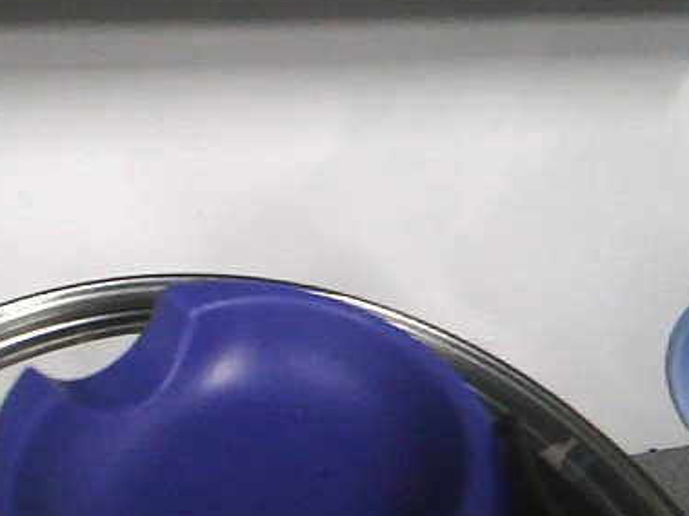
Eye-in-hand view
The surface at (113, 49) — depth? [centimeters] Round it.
The distance from the camera to the surface at (113, 49) is 36 cm.
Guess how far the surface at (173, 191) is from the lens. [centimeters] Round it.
From the lens, the surface at (173, 191) is about 39 cm away.
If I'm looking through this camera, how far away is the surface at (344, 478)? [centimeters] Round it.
Along the camera's viewing axis, the surface at (344, 478) is 11 cm out.
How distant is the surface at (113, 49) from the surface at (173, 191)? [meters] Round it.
The distance of the surface at (173, 191) from the surface at (113, 49) is about 0.07 m.
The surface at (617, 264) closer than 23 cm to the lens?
No.
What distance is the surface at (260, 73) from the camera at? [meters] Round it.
The surface at (260, 73) appears at a camera distance of 0.38 m.
